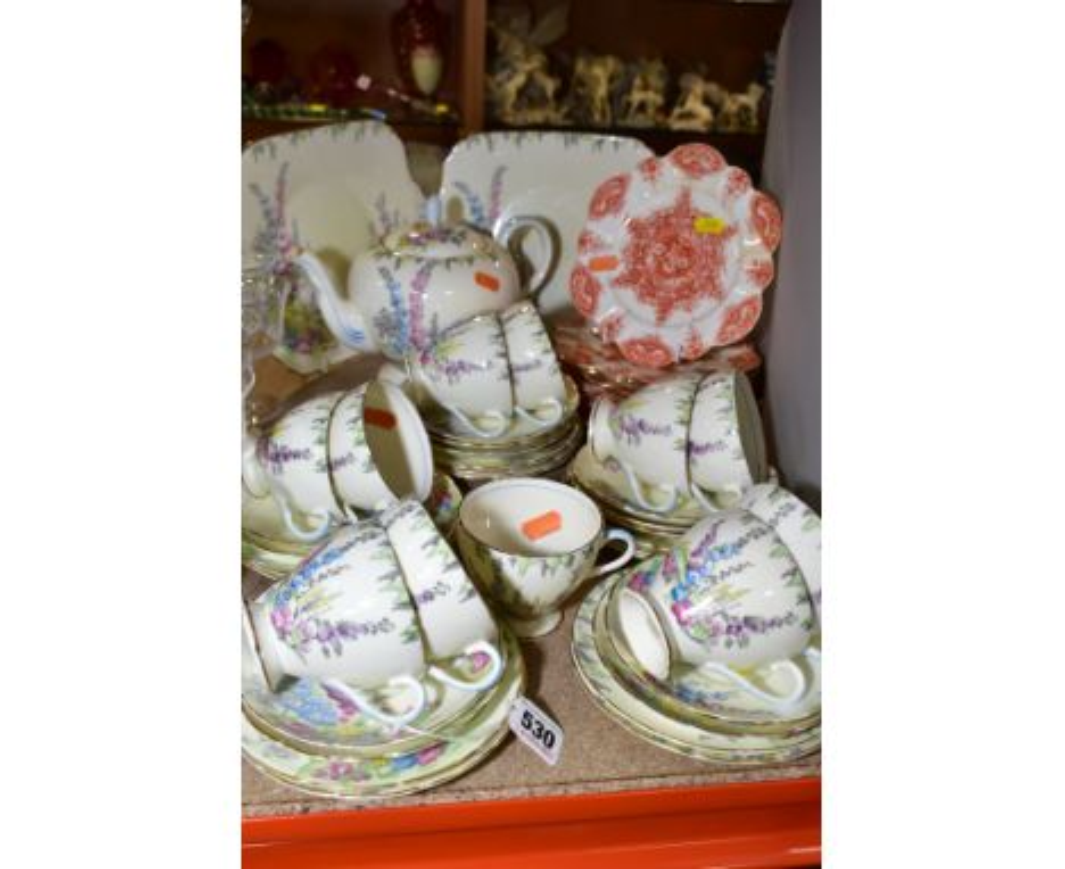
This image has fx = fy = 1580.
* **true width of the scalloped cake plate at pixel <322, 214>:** 21 cm.
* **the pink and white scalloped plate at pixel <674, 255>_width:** 18 cm.
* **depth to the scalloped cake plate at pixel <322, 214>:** 138 cm.
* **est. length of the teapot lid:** 9 cm.
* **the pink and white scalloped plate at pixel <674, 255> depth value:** 132 cm.
